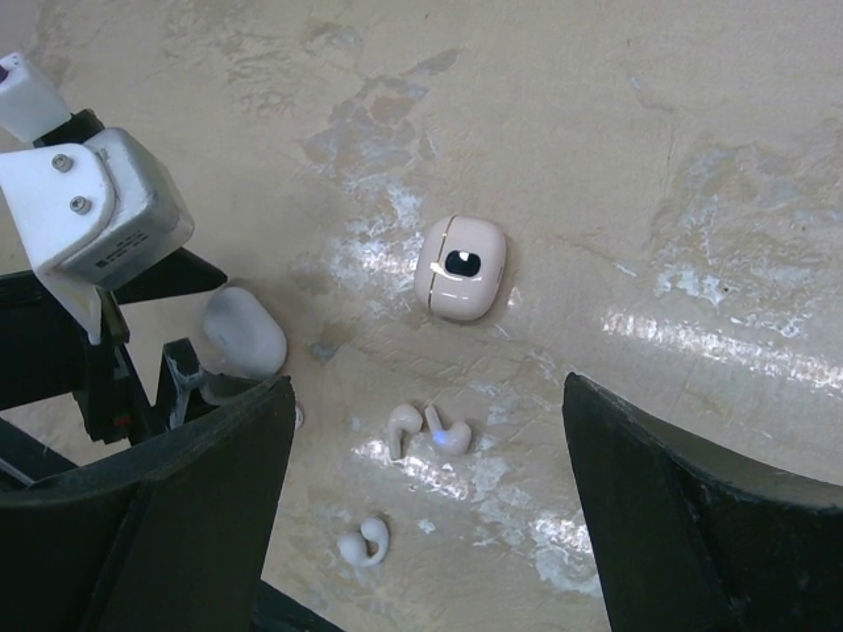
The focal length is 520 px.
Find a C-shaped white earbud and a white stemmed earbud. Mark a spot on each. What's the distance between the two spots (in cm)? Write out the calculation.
C-shaped white earbud: pixel (373, 529), depth: about 27.3 cm
White stemmed earbud: pixel (452, 440), depth: about 25.9 cm
Gap across the image: about 6.5 cm
Depth gap = 27.3 - 25.9 = 1.4 cm
Straight-line distance = sqrt(gap across the image^2 + depth gap^2) = sqrt(6.5^2 + 1.4^2) = 6.6 cm
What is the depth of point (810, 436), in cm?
21.3
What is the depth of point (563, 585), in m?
0.241
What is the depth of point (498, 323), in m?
0.273
